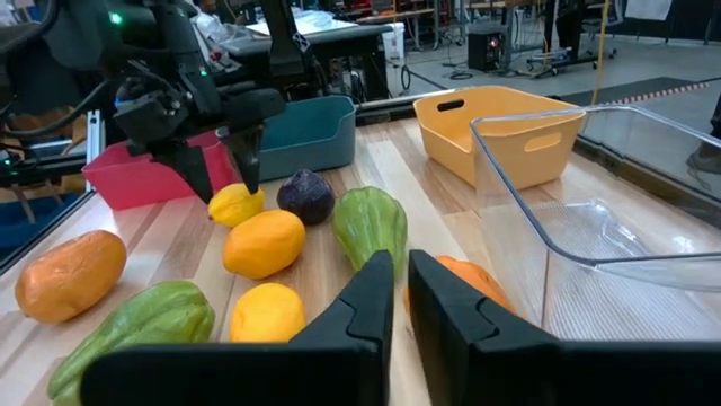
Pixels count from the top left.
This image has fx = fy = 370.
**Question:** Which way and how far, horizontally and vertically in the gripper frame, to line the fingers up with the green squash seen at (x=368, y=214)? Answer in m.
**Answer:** 0.008 m to the left / 0.066 m down

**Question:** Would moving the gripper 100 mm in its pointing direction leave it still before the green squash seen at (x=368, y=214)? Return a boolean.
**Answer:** True

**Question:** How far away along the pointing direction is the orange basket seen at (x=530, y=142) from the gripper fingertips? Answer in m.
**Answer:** 0.292 m

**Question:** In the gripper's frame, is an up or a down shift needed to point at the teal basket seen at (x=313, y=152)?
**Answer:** Down

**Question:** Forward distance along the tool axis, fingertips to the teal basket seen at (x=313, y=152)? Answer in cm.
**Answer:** 43.0 cm

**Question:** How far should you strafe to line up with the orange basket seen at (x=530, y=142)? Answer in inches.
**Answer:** 6.4 in to the right

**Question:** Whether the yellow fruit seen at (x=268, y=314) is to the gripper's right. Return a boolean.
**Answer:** False

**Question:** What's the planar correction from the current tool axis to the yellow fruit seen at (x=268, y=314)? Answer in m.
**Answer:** 0.074 m to the left / 0.093 m down

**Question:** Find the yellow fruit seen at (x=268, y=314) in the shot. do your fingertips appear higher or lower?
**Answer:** Higher

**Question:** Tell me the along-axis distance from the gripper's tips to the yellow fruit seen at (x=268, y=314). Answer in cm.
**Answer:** 10.3 cm

